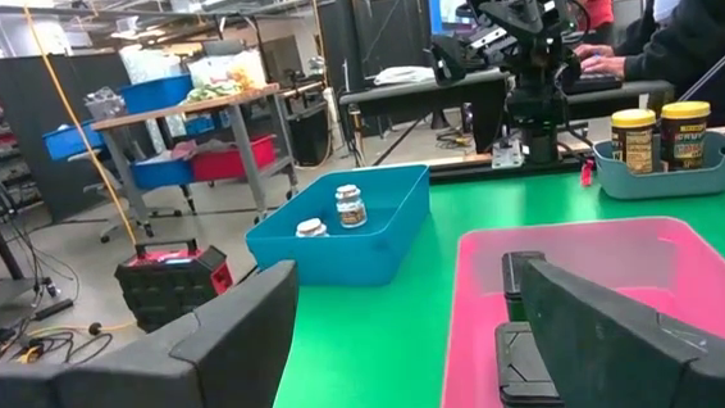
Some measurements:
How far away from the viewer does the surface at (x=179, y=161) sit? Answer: Approx. 11.1 feet
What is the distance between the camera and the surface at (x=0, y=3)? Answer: Approx. 14.8 feet
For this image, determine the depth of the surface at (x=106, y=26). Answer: Approx. 15.9 feet
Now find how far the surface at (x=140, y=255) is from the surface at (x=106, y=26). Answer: Approx. 13.5 feet
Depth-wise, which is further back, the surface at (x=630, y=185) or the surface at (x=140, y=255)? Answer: The surface at (x=140, y=255)
